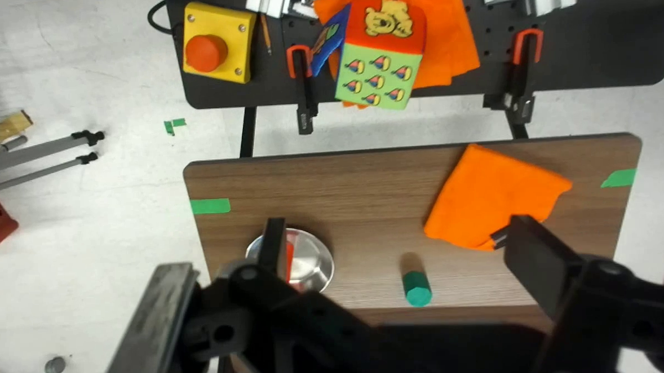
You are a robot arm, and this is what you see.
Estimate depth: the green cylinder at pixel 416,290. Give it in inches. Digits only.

24.2

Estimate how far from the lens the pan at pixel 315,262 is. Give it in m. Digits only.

0.652

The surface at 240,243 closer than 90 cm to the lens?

Yes

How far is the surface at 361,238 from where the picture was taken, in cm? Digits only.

62.6

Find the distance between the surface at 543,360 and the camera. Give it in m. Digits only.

0.075

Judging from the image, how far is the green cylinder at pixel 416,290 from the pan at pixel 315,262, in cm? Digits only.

16.4

